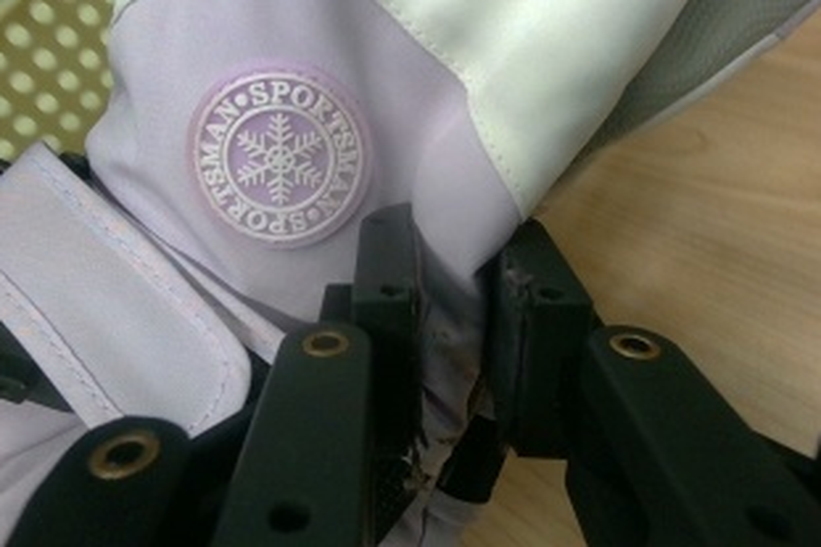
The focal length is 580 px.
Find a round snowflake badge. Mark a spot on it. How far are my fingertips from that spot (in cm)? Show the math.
Where the fingertips would meet: pixel (435, 263), depth ≈ 11.2 cm
Round snowflake badge: pixel (281, 157), depth ≈ 8.3 cm
Forward = object depth − fingertip depth = 8.3 − 11.2 = -2.9 cm
Right of the fingertips ≈ -2.5 cm
Down from the fingertips ≈ -1.7 cm
Straight-line distance = √(forward² + right² + down²) = √((-2.9)² + (-2.5)² + (-1.7)²) = 4.2 cm
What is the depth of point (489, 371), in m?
0.09
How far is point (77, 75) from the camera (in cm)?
28.2
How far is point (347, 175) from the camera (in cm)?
8.5
